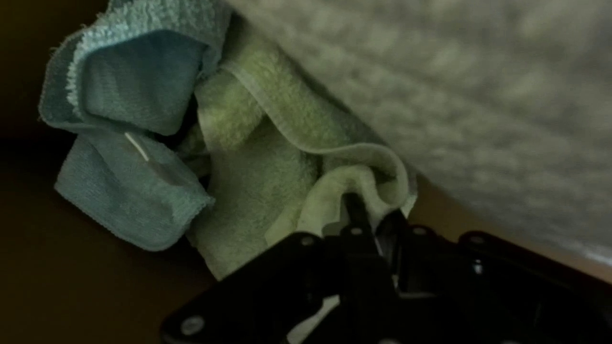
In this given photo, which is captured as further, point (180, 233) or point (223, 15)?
point (180, 233)

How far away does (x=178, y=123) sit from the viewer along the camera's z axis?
0.626ft

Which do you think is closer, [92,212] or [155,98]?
[155,98]

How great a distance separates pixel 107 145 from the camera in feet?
0.707

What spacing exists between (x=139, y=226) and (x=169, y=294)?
0.150 feet

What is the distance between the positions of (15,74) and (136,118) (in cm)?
8.8

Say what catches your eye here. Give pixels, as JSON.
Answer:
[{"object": "white woven basket", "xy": [453, 100]}]

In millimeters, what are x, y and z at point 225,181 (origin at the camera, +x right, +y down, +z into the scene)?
(-52, 6, 220)

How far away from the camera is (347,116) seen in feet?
0.555

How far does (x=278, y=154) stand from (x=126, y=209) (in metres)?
0.109

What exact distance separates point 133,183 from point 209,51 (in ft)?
0.311

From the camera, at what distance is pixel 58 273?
177 mm

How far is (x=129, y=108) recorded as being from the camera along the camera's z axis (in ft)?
0.542

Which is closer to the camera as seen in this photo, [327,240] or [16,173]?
[327,240]

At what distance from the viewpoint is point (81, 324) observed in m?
0.163

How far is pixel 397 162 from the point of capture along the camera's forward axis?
15.5 centimetres

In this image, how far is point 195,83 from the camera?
0.189 m

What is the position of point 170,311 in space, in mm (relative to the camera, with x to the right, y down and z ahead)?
(-76, 77, 195)
